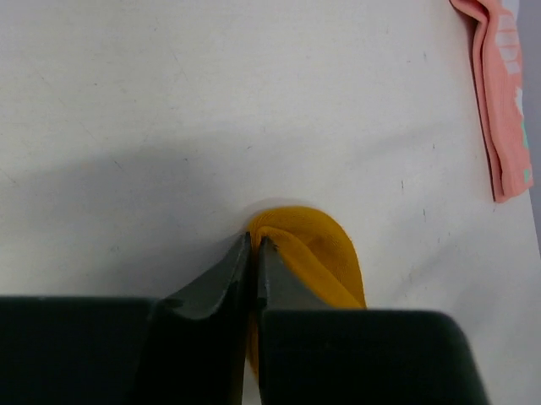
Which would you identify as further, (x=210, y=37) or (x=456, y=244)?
(x=456, y=244)

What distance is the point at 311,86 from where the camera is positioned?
0.187m

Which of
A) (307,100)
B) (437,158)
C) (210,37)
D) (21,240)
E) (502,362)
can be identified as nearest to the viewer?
(21,240)

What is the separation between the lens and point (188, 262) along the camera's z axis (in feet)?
0.449

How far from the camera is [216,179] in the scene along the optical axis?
147 millimetres

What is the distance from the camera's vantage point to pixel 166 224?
0.132 metres

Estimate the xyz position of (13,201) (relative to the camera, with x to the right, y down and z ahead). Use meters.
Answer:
(-0.080, -0.001, 0.103)

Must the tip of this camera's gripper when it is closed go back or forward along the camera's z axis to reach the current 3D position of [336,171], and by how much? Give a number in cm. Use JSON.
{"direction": "forward", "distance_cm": 4.6}

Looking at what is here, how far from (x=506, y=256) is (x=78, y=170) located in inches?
16.19

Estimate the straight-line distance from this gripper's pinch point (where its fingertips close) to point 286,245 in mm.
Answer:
18

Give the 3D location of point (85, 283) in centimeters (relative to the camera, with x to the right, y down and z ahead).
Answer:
(-6.3, 2.7, 11.3)

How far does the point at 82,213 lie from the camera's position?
114mm

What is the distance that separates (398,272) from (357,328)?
0.214 metres

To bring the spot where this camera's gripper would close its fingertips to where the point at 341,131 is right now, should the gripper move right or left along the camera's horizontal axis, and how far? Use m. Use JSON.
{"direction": "right", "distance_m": 0.050}

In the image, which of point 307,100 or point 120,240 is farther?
point 307,100

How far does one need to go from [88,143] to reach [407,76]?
230mm

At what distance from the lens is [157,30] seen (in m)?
0.134

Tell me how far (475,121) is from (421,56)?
10.7 centimetres

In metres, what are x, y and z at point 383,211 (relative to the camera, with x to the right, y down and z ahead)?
(0.077, 0.004, 0.222)

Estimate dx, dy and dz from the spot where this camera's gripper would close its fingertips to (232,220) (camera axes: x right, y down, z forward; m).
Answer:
(-0.011, -0.010, 0.002)

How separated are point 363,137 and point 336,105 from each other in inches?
1.16

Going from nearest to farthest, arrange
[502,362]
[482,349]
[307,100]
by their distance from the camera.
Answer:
[307,100], [482,349], [502,362]

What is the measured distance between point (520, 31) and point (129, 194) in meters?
0.514

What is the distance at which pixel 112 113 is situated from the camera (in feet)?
0.400

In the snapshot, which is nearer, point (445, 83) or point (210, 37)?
point (210, 37)

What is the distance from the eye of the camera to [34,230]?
0.105 meters

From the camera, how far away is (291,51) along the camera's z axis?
179 millimetres
